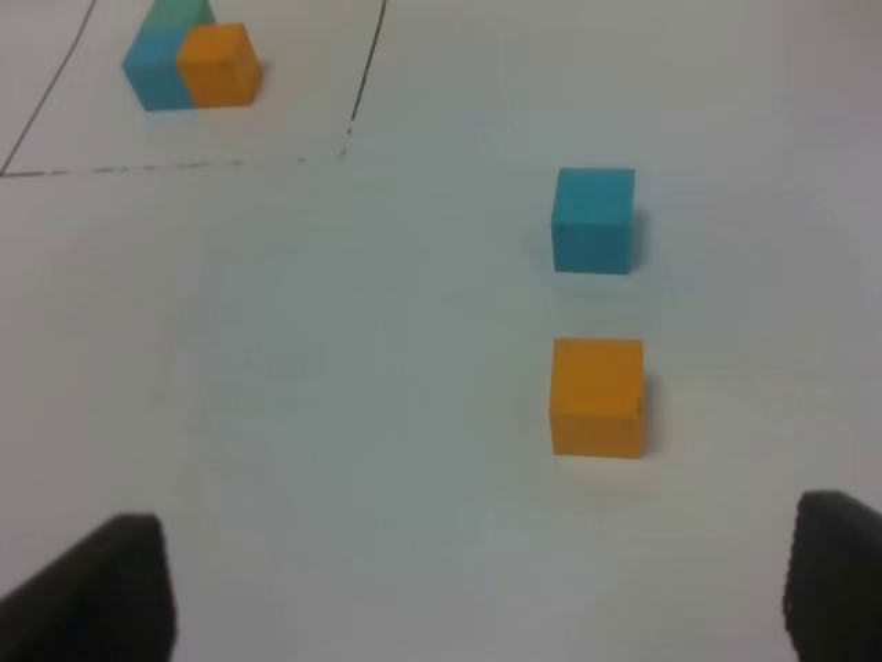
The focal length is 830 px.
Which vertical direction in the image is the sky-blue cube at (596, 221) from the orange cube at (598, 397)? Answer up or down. up
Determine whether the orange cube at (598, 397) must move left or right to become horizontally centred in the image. left
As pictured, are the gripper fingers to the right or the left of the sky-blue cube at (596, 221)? left
